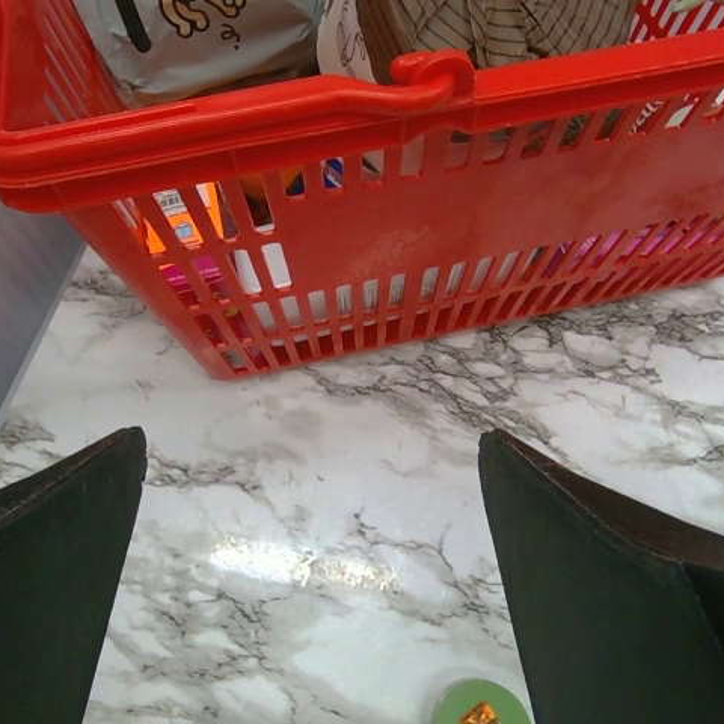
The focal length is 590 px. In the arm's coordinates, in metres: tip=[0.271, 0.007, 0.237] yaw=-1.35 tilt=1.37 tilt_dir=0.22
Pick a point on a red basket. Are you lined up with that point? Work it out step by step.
Red basket: pixel (493, 217)
Spot straight below the gripper: (331, 581)
Error right in the picture ≈ 0.079 m
Error up in the picture ≈ 0.137 m
Picture right, in the arm's axes = (cos(yaw), sin(yaw)) = (cos(-1.35), sin(-1.35)) = (0.219, -0.976)
Picture up, in the arm's axes = (-sin(yaw), cos(yaw)) = (0.976, 0.219)
Move = error right · picture right + error up · picture up = 0.079 · (0.219, -0.976) + 0.137 · (0.976, 0.219) = (0.151, -0.047) m
Goal = tip + move = (0.271, 0.007) + (0.151, -0.047) = (0.422, -0.040) m
Distance to move = √(0.151² + (-0.047)²) = 0.158 m
Lined up (within 0.02 m)? 0.158 ≥ 0.02, so no
